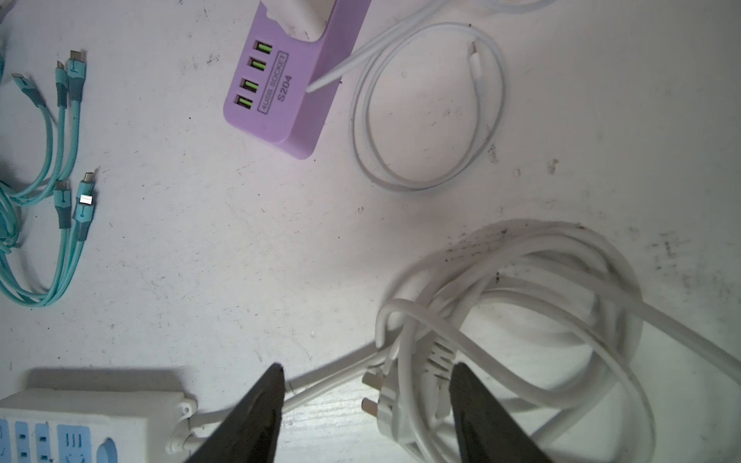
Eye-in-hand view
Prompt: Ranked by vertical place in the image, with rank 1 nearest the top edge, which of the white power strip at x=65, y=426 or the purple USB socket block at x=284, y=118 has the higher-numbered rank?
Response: the white power strip

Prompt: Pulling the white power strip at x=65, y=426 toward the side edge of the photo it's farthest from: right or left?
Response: right

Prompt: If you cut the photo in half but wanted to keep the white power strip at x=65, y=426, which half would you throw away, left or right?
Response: right

